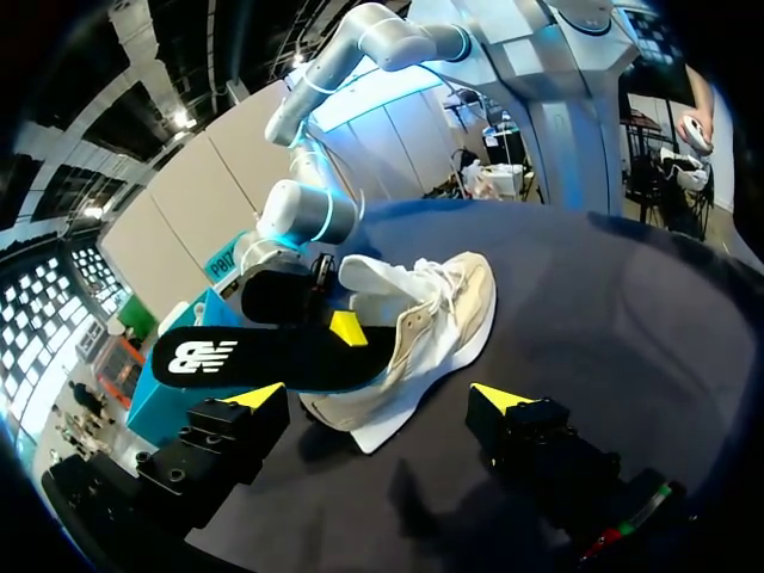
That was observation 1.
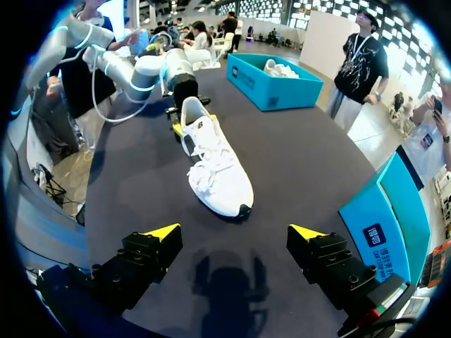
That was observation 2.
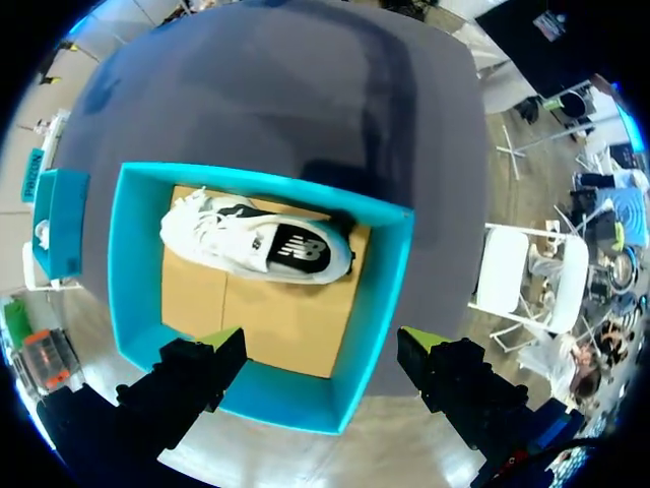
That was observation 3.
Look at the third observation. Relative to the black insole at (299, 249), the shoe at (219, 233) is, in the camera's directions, 3.4 inches left, 0.7 inches up and 2.3 inches back.
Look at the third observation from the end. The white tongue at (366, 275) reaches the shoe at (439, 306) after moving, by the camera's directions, 2.8 inches right, 1.2 inches down and 0.4 inches forward.
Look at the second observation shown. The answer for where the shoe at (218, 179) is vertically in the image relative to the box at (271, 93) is down.
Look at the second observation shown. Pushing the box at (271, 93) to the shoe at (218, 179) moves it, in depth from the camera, closer
